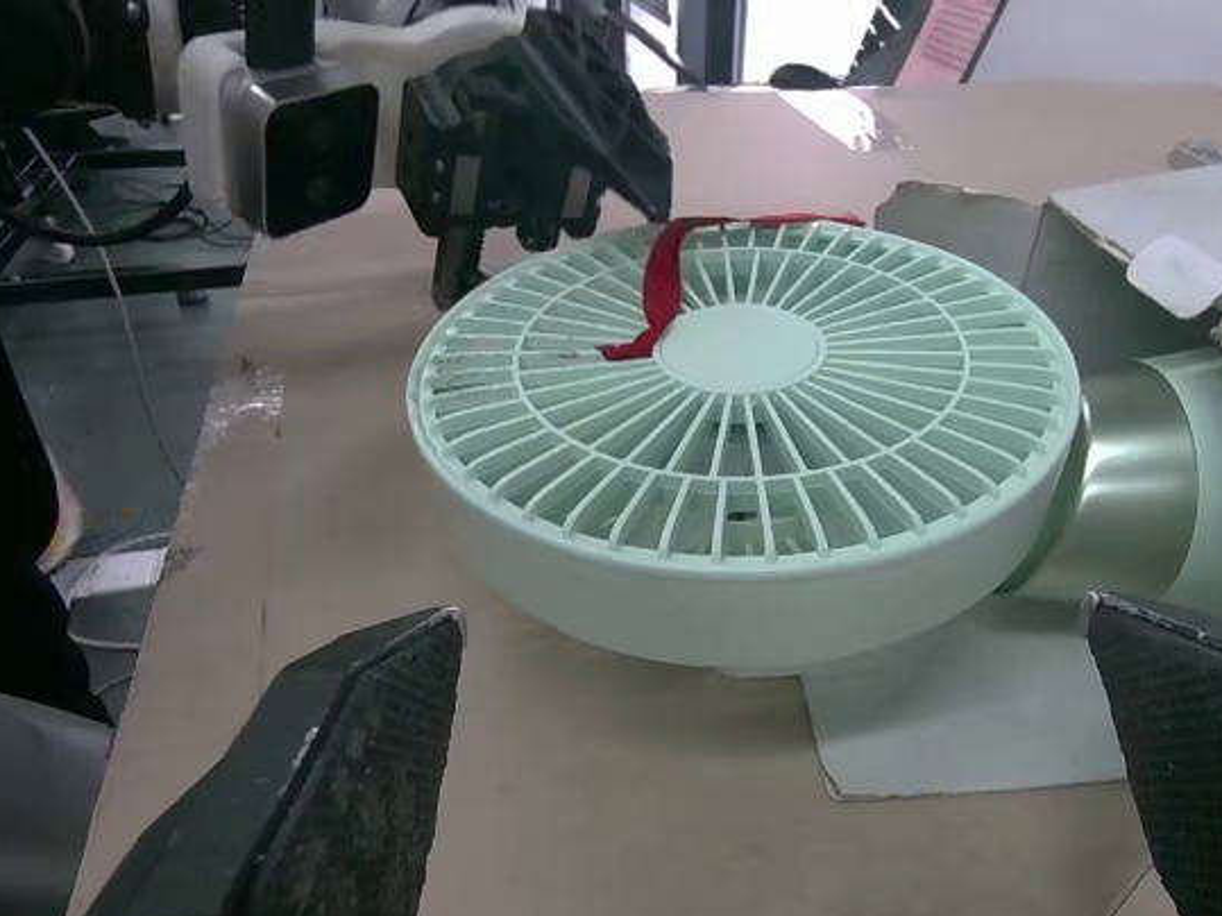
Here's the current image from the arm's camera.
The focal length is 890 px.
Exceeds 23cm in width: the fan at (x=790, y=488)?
nope
